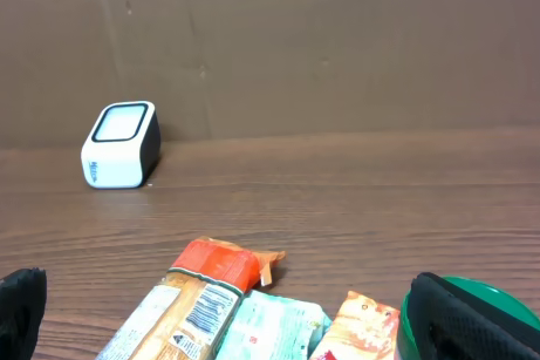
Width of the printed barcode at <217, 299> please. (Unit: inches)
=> 1.0 inches
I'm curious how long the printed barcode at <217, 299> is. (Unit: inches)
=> 1.4 inches
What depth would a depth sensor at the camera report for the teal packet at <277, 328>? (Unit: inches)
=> 10.6 inches
